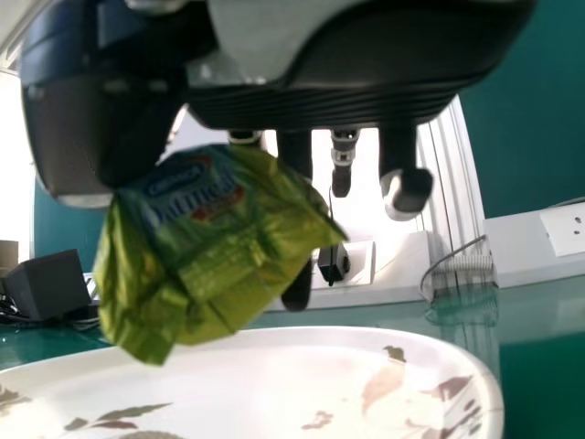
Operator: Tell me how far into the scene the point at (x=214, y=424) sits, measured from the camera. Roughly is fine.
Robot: 14 cm.
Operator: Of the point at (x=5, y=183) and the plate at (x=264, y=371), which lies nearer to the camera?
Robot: The plate at (x=264, y=371).
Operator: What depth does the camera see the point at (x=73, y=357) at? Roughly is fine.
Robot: 22 cm.
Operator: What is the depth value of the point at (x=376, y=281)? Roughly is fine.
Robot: 49 cm.
